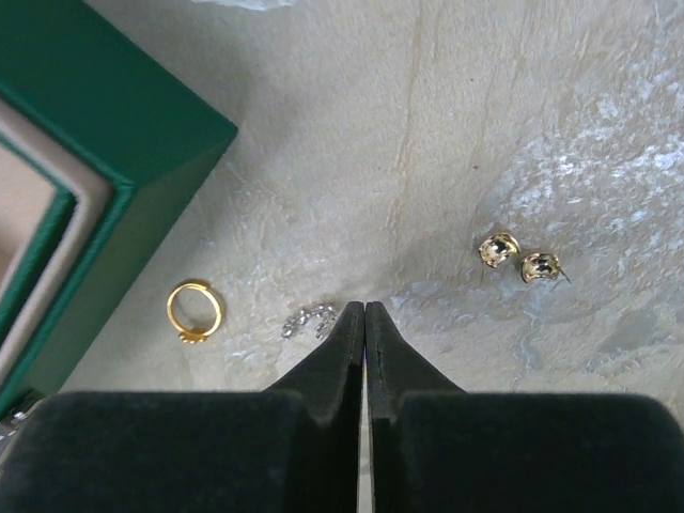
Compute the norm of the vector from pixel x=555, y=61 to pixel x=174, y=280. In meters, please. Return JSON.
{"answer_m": 0.147}

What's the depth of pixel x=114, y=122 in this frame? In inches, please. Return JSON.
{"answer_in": 4.3}

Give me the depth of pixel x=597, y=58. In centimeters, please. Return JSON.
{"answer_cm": 12.1}

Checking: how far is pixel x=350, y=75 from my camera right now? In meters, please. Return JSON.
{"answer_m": 0.135}

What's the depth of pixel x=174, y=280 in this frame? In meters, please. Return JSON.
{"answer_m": 0.178}

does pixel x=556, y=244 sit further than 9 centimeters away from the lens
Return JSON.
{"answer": true}

